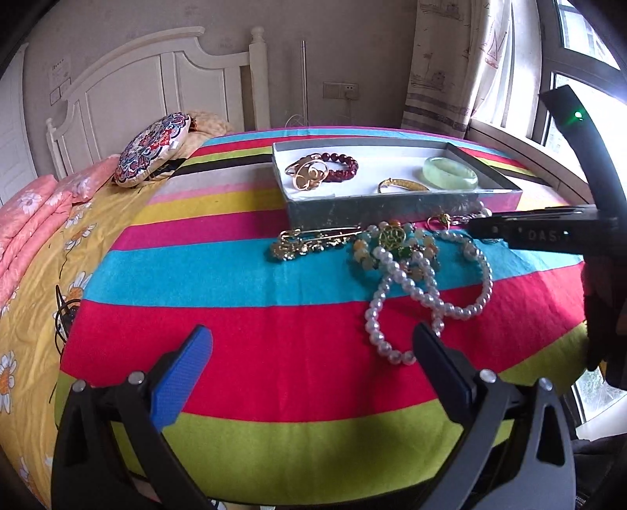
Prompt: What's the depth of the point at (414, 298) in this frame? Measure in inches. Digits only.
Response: 5.4

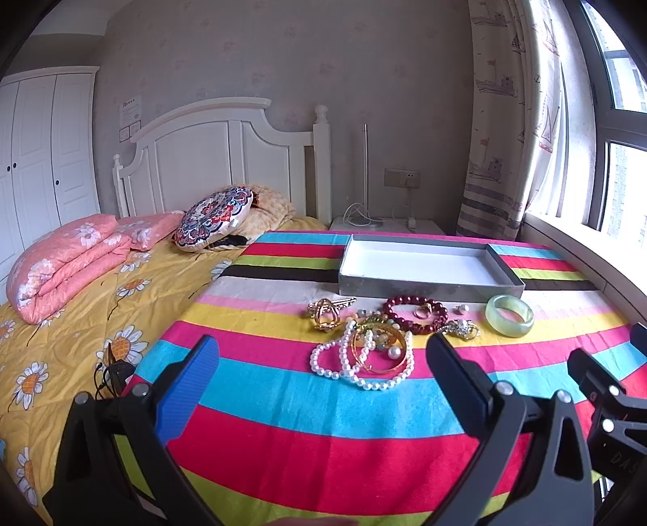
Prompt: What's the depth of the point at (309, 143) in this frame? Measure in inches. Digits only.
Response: 42.8

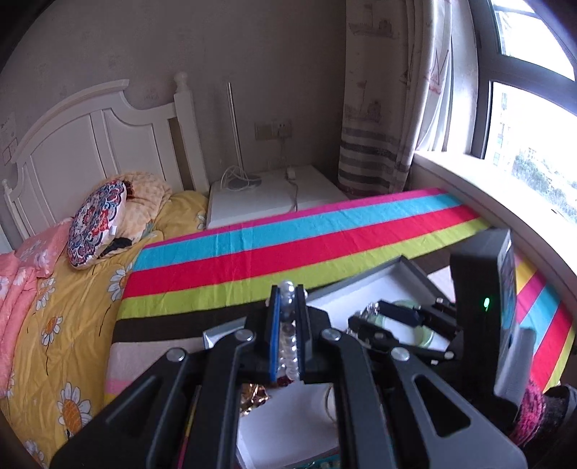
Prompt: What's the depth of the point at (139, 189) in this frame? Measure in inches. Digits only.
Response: 30.7

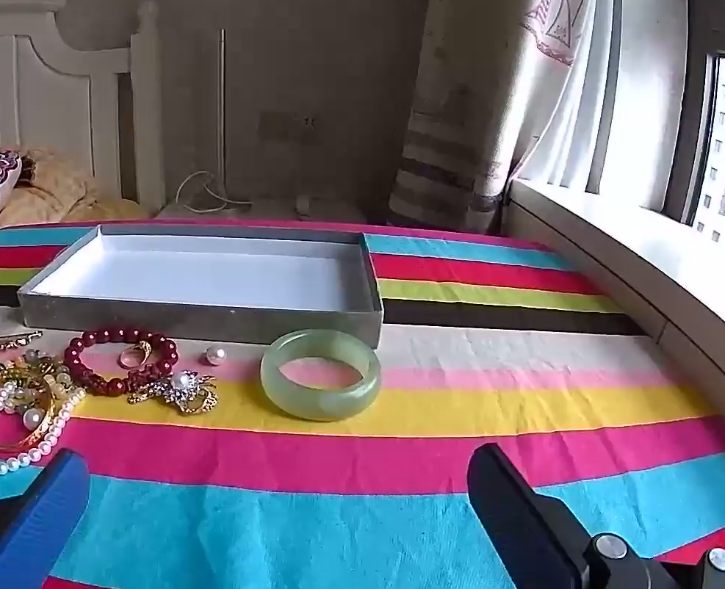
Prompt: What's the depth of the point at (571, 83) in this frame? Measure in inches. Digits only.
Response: 26.4

